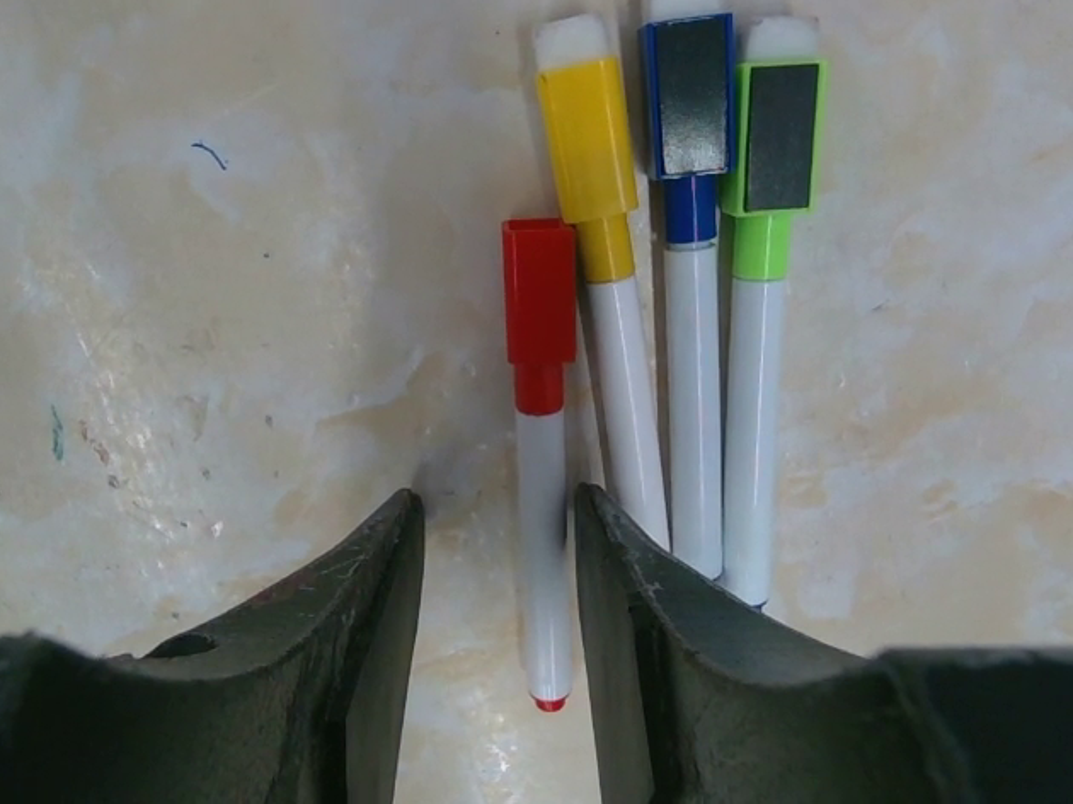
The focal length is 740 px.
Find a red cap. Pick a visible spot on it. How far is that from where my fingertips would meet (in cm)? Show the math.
Where the fingertips would meet: pixel (498, 502), depth: about 14.9 cm
Red cap: pixel (540, 242), depth: about 12.1 cm
Ahead = object depth - fingertip depth = 12.1 - 14.9 = -2.8 cm
Right of the fingertips: about 0.8 cm
Down from the fingertips: about -4.6 cm
Distance = sqrt(ahead^2 + right^2 + down^2) = sqrt((-2.8)^2 + 0.8^2 + (-4.6)^2) = 5.4 cm
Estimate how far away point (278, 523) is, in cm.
15.2
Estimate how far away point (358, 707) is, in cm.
8.0
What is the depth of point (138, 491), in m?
0.149
